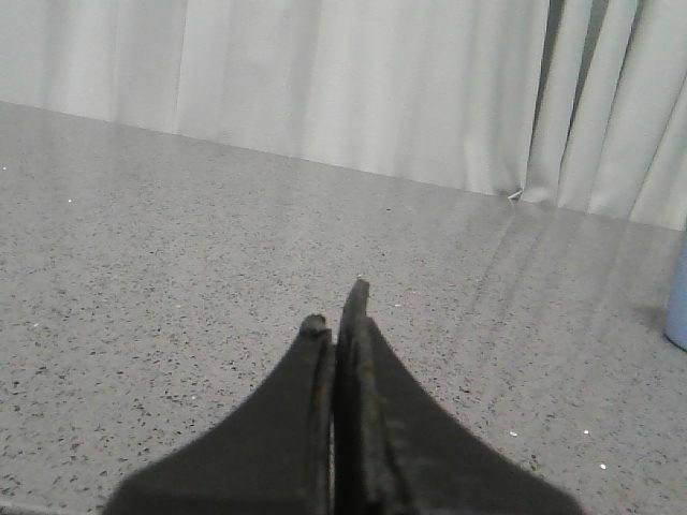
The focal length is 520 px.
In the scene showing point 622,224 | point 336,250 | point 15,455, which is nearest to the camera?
point 15,455

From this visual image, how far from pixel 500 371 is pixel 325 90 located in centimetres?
53.3

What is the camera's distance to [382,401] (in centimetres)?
8.1

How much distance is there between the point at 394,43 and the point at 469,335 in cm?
49.9

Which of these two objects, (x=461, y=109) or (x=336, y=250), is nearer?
(x=336, y=250)

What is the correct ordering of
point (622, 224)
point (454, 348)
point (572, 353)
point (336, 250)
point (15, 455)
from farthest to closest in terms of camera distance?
point (622, 224) → point (336, 250) → point (572, 353) → point (454, 348) → point (15, 455)

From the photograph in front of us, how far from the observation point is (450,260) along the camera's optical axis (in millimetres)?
500

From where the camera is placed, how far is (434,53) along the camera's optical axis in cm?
73.6

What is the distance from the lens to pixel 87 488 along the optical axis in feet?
0.635

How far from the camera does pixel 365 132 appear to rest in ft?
2.551

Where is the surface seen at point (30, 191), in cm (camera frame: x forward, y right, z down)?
(46.1, -27.2, -3.7)

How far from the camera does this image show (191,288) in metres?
0.350

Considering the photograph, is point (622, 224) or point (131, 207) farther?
point (622, 224)

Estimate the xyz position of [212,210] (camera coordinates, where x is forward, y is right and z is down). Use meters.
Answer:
(0.502, -0.126, -0.022)

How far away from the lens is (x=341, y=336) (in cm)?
12.1

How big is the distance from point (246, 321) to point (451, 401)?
13.0 centimetres

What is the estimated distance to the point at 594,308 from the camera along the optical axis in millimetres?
452

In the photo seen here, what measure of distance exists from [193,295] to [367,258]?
6.69 inches

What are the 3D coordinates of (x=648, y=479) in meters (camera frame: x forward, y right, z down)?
(0.257, 0.148, 0.119)

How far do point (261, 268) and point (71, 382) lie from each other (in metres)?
0.174

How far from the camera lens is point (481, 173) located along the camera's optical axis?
0.800 meters

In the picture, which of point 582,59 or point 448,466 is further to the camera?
point 582,59

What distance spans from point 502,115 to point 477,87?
0.056 meters
